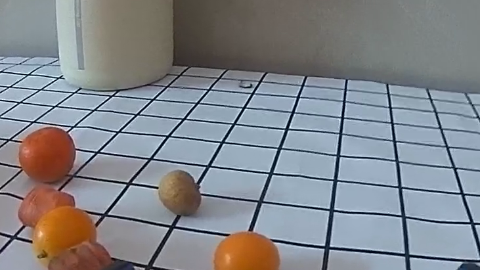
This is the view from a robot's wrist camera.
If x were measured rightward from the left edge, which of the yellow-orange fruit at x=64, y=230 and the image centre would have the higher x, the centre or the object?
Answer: the centre
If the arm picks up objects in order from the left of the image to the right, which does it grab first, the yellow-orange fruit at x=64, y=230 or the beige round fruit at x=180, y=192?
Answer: the yellow-orange fruit
